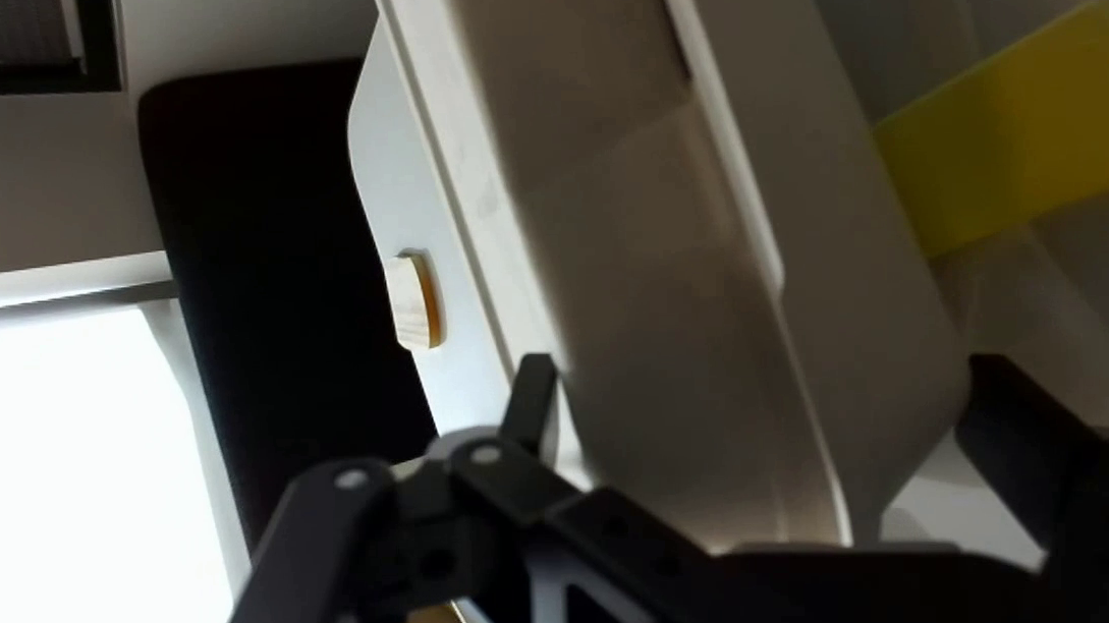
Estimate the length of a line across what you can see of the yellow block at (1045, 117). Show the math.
Physical span ≈ 3.1 cm
Opposite edges: (1016, 42), (1078, 201)
Apparent span = sqrt((1078 - 1016)^2 + (201 - 42)^2) = 171 px
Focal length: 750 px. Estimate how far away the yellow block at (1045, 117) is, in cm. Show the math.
Distance = focal length * physical span / apparent span = 750 * 3.1 / 171 = 13.6 cm
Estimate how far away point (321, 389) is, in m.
1.04
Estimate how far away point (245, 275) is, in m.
1.05
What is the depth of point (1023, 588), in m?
0.08
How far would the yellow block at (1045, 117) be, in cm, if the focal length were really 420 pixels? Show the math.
Distance = focal length * physical span / apparent span = 420 * 3.1 / 171 = 7.6 cm
